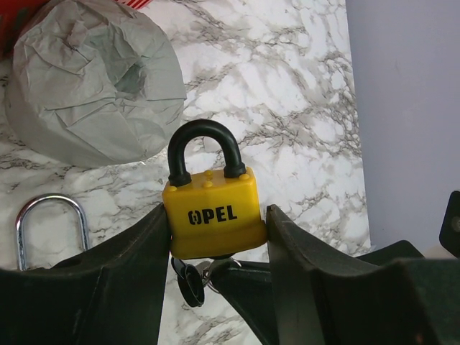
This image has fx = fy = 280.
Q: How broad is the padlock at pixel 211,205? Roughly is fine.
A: 4 centimetres
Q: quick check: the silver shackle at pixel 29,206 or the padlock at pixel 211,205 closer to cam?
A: the padlock
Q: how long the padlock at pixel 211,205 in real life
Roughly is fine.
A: 6 centimetres
